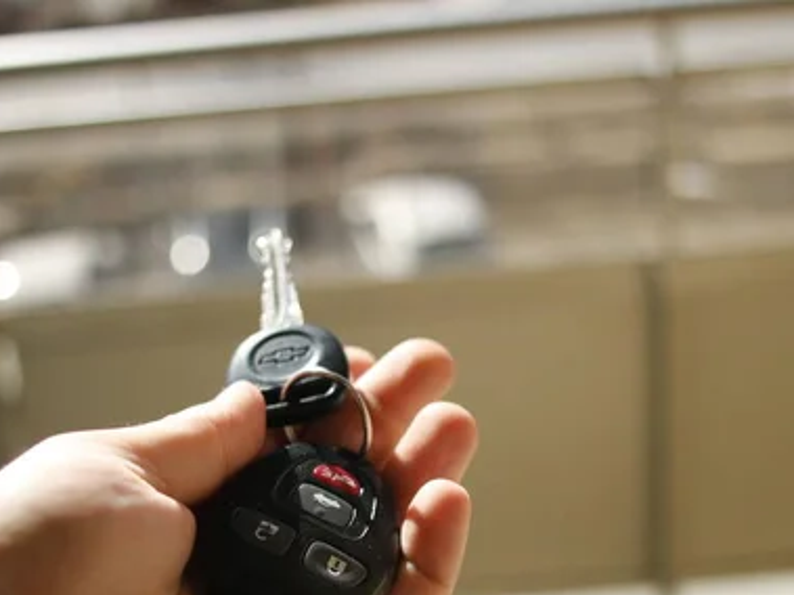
Looking through the camera, the metal key blade is about 54 cm away.
Weighing the key ring at pixel [346, 386] against the surface at [688, 514] for camera distance, the nearer is the key ring at pixel [346, 386].
The scene depth at the surface at [656, 403] is 68 cm.
The surface at [135, 505] appears at a camera distance of 45 cm.
The key ring at pixel [346, 386] and the metal key blade at pixel [277, 281] are 6 cm apart.
